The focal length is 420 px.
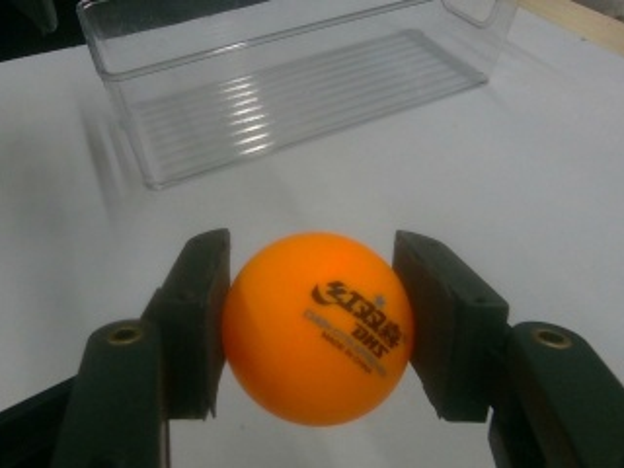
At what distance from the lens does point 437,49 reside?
27.1cm

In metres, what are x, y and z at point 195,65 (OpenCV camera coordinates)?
(-0.057, -0.082, 0.201)

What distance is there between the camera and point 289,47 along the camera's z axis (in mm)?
220

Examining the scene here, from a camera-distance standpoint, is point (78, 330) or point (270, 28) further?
point (270, 28)

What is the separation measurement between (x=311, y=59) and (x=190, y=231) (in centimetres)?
11.6

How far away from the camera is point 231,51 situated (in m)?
0.205

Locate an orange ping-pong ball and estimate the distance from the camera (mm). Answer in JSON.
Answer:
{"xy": [314, 326], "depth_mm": 66}

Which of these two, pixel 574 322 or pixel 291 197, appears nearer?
pixel 574 322

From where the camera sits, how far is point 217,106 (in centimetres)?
23.1

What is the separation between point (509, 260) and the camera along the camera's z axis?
0.217 metres

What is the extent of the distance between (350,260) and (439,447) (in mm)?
122

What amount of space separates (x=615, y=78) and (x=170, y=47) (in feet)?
1.030

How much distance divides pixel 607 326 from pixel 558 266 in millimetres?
33

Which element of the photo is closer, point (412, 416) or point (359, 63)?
point (412, 416)

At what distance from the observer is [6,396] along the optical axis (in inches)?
6.41

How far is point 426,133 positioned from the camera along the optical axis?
0.278m

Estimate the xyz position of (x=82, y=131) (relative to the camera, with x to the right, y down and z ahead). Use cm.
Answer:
(-15.5, -7.0, 27.2)

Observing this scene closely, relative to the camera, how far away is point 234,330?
7.1 cm
